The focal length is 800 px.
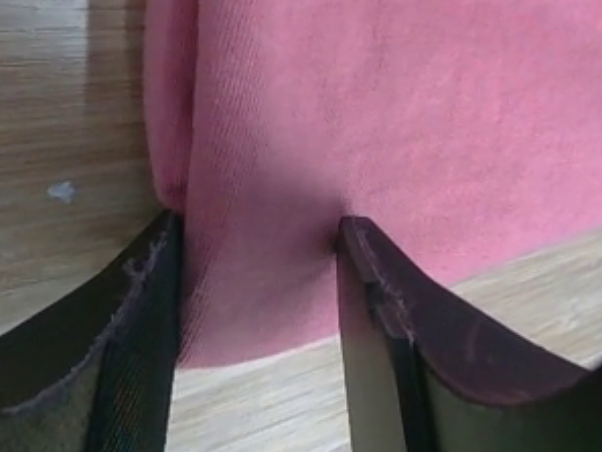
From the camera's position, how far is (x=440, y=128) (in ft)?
0.554

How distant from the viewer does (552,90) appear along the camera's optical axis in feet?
0.616

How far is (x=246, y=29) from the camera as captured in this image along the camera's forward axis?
129mm

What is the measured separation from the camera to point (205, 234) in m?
0.140

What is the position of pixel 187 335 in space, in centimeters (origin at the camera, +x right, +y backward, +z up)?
(-2.1, -14.9, -2.0)

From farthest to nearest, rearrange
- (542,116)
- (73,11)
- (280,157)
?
1. (542,116)
2. (280,157)
3. (73,11)

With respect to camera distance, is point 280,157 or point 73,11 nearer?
point 73,11

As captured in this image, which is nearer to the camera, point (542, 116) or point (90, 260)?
point (90, 260)

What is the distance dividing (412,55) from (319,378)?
0.285ft

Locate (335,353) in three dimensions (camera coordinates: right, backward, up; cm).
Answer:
(0.8, -20.2, -3.1)

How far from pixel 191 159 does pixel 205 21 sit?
2.4 centimetres

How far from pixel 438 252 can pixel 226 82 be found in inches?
3.09

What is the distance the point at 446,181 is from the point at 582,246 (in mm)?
104

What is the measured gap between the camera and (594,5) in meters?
0.186

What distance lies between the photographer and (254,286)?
15.3cm

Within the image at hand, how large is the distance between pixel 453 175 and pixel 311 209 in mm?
41

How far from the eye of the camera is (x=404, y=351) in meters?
0.086

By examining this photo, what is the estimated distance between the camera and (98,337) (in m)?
0.089

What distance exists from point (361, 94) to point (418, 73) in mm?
16

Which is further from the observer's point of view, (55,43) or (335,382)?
(335,382)

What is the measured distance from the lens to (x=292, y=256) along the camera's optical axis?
0.156 metres

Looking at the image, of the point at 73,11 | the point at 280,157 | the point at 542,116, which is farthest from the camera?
the point at 542,116

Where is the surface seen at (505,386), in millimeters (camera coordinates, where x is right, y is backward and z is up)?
(18, -74, -14)
